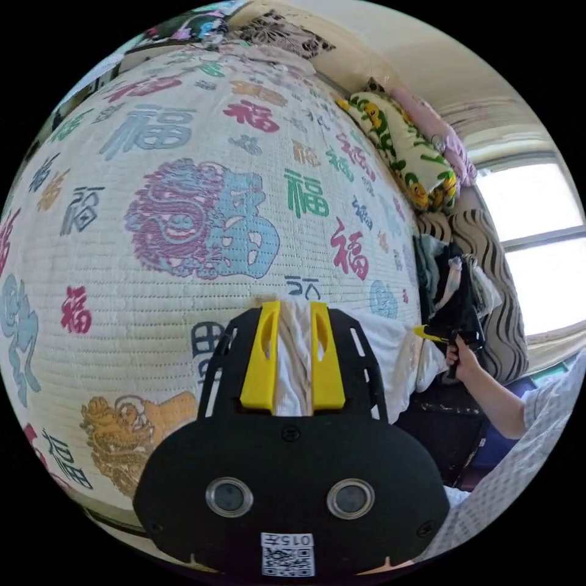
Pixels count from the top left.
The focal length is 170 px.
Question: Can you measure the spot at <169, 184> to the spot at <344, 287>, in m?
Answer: 0.293

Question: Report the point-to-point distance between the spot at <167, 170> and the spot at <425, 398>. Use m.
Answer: 1.075

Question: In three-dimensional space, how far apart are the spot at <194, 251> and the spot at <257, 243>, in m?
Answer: 0.076

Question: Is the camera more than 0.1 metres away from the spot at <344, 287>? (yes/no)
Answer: Yes.

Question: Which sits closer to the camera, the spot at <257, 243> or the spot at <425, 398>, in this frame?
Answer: spot at <257, 243>

